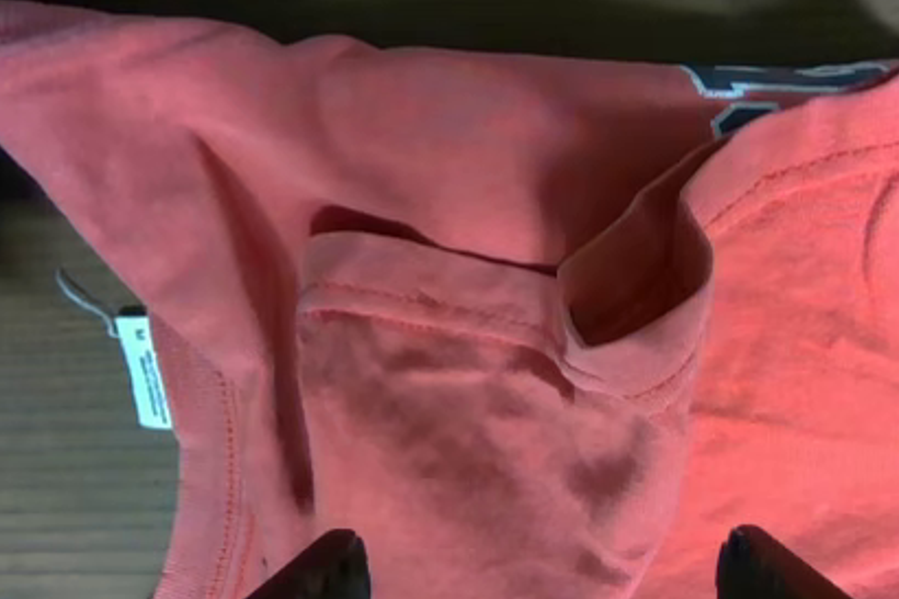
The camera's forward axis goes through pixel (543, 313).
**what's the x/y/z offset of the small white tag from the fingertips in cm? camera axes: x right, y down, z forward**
-10.4, -3.0, 8.5

